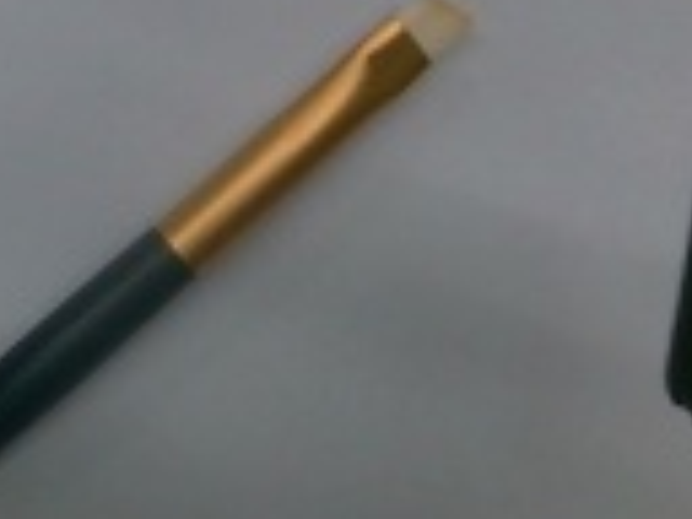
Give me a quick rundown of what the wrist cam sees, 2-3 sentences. A thin brush with a dark handle, a gold-coloured metal ferrule and short pale bristles lies diagonally on a plain grey surface. Part of a black object shows at the right edge, possibly a gripper finger. The image is a bit blurry.
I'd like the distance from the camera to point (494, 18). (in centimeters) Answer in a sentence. It's 14.0 cm away.
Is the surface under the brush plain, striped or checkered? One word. Plain
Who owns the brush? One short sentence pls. I can't tell who owns it from the photo.
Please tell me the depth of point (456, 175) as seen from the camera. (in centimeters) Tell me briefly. Approximately 14.0 cm.
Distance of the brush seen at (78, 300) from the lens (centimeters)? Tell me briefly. Close to 13.0 cm.
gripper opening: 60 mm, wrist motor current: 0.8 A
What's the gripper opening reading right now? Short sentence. The gripper opening reads 60 mm.
